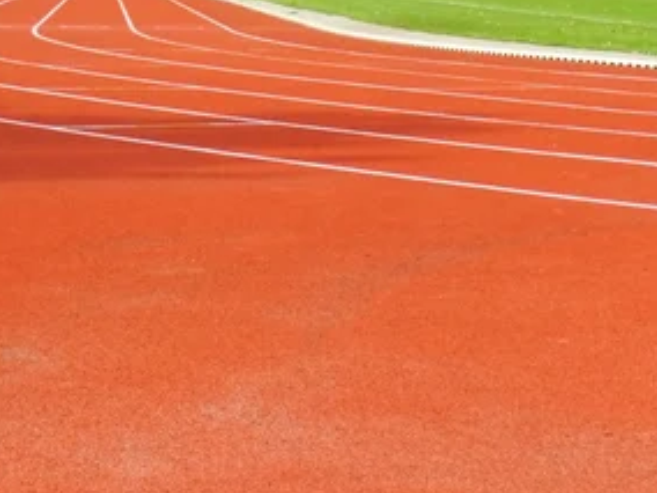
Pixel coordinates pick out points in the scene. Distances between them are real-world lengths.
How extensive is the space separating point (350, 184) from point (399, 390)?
4.50m

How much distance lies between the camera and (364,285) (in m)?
7.22

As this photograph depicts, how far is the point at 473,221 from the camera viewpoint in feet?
29.1

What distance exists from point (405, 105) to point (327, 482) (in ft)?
34.5

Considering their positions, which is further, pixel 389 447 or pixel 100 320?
pixel 100 320

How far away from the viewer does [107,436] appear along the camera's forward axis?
16.5ft

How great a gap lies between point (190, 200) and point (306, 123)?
4.03m

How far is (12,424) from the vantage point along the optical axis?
16.8 ft

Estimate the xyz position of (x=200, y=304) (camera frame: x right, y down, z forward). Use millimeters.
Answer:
(-480, 217, 6838)

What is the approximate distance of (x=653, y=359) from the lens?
240 inches

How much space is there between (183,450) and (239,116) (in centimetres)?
889

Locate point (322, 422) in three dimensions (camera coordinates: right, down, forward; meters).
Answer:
(-0.02, 0.50, 5.24)

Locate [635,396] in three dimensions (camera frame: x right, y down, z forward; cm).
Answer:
(92, 45, 561)

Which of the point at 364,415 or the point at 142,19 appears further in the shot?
the point at 142,19

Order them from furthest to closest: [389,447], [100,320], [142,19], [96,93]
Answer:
[142,19] > [96,93] > [100,320] > [389,447]

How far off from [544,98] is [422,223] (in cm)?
713

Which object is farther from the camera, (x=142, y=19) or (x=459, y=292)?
(x=142, y=19)

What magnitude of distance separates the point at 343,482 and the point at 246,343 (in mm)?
1567

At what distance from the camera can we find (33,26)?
2837cm

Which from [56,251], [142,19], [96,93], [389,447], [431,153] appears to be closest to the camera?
[389,447]

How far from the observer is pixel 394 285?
23.8 ft

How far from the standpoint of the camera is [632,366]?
5990mm

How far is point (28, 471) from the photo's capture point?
4692mm
